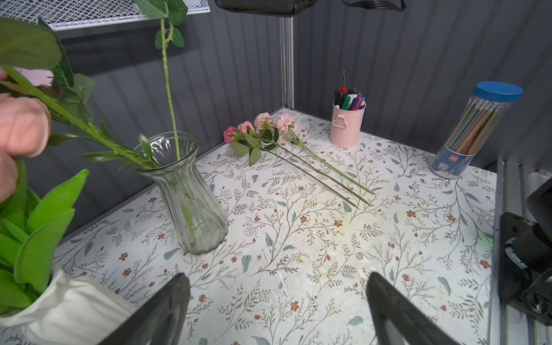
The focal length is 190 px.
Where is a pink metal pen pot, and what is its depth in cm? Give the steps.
Location: (346, 119)
Edges: (343, 147), (348, 110)
Apparent size = √((348 − 343)² + (147 − 110)²) = 37 px
True size ≈ 10.7 cm
Depth = focal length × true size / apparent size = 190 × 10.7 / 37 = 54.9 cm
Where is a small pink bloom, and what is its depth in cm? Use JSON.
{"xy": [242, 127], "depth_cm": 65.1}
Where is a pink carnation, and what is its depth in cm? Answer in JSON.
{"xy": [286, 124], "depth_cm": 66.9}
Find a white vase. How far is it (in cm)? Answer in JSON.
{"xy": [75, 314], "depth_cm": 20.1}
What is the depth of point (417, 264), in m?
0.350
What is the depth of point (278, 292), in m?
0.332
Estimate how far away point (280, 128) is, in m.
0.674
